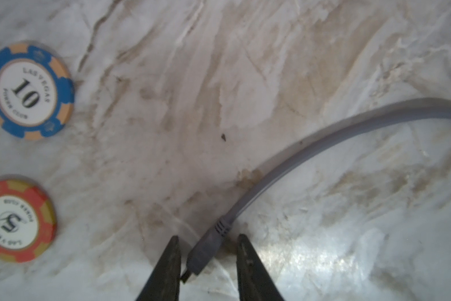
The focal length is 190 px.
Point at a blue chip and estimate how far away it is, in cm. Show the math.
Pixel: (28, 82)
Endpoints: (3, 128), (52, 55)
Apparent span = √((52 − 3)² + (128 − 55)²) = 88 px
True span ≈ 4.1 cm
Distance from the camera = focal length × true span / apparent span = 190 × 4.1 / 88 = 8.9 cm
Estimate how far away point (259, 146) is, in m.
0.09
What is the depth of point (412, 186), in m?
0.09
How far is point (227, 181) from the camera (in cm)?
9.4
